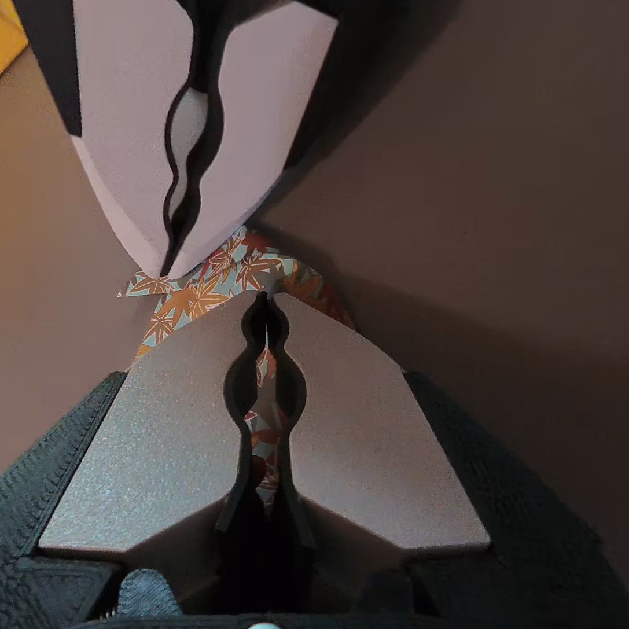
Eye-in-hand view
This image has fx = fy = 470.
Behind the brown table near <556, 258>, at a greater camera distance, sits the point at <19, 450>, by 0.061 m.
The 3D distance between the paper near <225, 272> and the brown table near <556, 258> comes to 0.095 m.
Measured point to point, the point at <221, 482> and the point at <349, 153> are 0.115 m apart.
